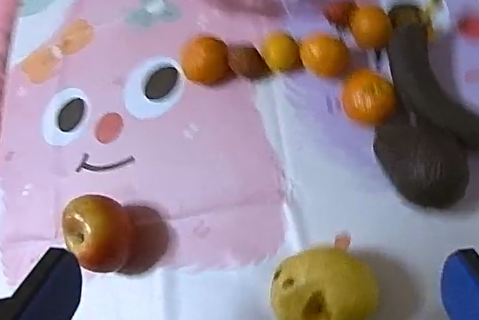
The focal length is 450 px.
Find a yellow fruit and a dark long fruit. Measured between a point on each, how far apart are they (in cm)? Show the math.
Yellow fruit: at (322, 291), depth ≈ 26.7 cm
Dark long fruit: at (414, 81), depth ≈ 32.9 cm
Gap in the image plane ≈ 16.0 cm
Depth gap = 32.9 - 26.7 = 6.2 cm
Distance = √(gap in the image plane² + depth gap²) = √(16.0² + 6.2²) = 17.2 cm
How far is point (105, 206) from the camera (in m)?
0.344
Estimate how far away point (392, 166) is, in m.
0.307
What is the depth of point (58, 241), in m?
0.393
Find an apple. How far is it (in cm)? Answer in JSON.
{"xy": [96, 225], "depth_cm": 33.3}
